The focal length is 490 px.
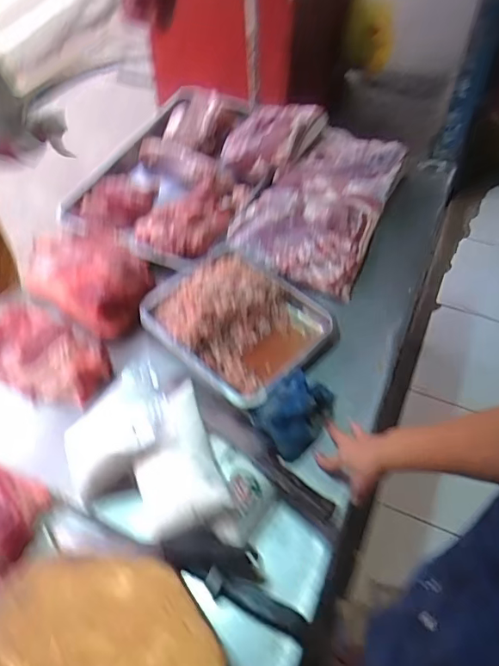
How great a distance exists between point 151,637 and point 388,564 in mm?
905

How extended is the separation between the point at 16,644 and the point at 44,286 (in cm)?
61.8

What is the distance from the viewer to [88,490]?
729 millimetres

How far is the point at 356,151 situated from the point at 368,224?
0.226 meters

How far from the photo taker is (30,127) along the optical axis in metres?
0.632

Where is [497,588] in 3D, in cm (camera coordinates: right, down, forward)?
(14.3, 14.7, 28.5)

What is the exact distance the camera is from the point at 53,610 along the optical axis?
59.0cm

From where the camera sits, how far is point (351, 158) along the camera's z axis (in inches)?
45.81

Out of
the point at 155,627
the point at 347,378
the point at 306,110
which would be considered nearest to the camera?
the point at 155,627

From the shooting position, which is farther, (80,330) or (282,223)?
(282,223)

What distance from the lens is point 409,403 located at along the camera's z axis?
1.575m

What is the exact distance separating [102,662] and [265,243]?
29.97 inches

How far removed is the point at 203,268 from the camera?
981 mm

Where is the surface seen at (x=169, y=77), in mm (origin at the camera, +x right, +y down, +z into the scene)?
(-189, -607, 1178)

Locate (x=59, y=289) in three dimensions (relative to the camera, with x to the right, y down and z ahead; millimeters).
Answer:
(-370, -85, 965)

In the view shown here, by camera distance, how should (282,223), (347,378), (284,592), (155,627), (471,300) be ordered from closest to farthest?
(155,627) < (284,592) < (347,378) < (282,223) < (471,300)

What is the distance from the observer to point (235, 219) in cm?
107.3

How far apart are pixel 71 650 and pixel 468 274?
1819 millimetres

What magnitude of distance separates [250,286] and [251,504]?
40.2 centimetres

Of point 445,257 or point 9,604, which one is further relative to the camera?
point 445,257

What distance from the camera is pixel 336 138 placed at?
119.3cm

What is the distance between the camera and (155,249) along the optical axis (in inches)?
41.06

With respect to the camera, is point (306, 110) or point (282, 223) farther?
point (306, 110)
